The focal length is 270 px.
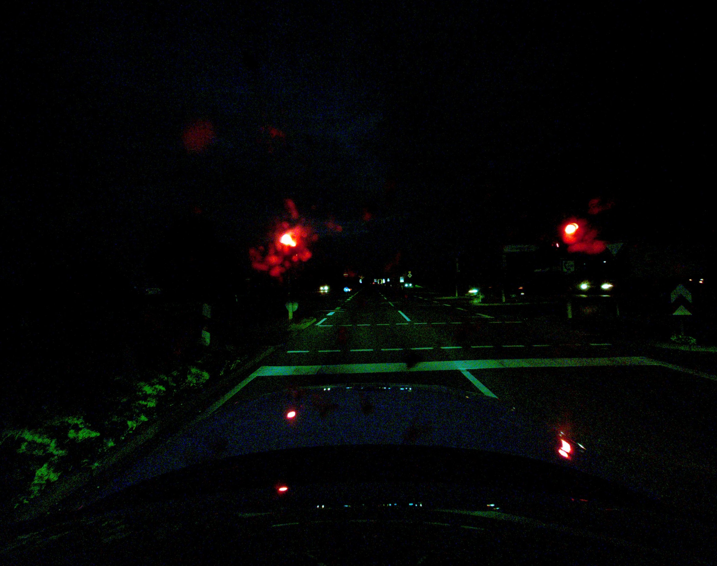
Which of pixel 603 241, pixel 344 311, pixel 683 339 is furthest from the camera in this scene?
pixel 344 311

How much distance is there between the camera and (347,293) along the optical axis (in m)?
37.4

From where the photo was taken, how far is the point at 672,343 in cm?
585

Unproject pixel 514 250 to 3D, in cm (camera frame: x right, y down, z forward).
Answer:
(993, -202, 1758)

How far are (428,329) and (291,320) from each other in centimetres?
522

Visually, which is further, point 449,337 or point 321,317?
point 321,317

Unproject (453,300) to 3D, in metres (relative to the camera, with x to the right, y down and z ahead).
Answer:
(7.33, 1.55, 21.94)

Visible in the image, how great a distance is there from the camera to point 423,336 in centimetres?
739

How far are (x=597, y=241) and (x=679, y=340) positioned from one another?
5777mm

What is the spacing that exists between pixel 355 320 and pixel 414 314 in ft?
10.4

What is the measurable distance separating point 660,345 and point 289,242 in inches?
431

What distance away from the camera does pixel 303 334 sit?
823 centimetres

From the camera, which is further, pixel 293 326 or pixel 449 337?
pixel 293 326

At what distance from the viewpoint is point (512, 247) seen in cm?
1757

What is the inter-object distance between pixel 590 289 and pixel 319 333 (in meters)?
26.7

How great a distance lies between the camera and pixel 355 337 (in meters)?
7.57

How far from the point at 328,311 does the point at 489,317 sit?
826 centimetres

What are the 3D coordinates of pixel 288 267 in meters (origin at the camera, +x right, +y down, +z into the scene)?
(-3.04, -0.55, 10.80)

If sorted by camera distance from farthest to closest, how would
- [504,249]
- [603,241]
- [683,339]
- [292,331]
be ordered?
[504,249] → [603,241] → [292,331] → [683,339]

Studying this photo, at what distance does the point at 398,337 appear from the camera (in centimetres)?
748

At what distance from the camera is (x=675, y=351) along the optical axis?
18.3ft

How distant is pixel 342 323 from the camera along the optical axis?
33.9 ft

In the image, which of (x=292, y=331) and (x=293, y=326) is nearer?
(x=292, y=331)
